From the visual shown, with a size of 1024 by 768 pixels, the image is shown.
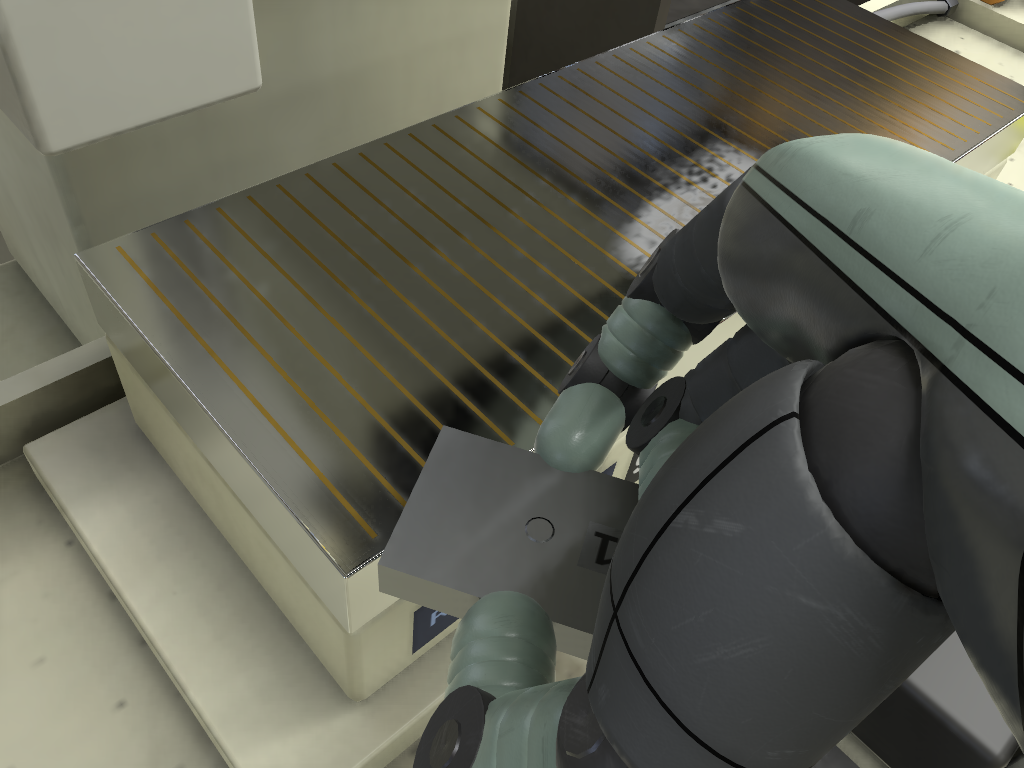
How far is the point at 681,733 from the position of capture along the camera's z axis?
0.10 meters

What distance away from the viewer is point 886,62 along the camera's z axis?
42.6 cm

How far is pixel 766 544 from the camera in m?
0.09

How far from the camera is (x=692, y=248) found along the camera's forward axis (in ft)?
0.56

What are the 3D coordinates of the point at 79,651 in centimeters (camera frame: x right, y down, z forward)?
(-15.1, 9.3, 29.9)

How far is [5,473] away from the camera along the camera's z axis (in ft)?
1.12

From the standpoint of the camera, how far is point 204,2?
144 millimetres

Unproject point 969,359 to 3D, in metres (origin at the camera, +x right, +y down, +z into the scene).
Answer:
(0.042, -0.002, 0.079)

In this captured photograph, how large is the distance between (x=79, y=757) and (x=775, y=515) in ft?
0.89

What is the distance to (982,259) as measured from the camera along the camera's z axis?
0.09 metres

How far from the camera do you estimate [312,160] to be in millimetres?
549

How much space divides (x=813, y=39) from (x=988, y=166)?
106 mm

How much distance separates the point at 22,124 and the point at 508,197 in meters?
0.20

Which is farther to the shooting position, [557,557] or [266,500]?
[266,500]

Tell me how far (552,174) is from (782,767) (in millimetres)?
265

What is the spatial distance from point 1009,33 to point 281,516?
0.74 metres

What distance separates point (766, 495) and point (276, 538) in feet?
0.61

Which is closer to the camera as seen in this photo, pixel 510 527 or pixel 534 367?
pixel 510 527

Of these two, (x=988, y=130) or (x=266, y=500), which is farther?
(x=988, y=130)

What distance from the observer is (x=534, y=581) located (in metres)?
0.18

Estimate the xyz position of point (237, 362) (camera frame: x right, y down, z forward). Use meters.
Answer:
(-0.081, -0.006, 0.253)

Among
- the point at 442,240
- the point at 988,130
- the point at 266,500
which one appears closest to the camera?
the point at 266,500

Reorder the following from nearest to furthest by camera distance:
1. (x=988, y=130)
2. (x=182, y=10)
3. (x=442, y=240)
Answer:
(x=182, y=10), (x=442, y=240), (x=988, y=130)
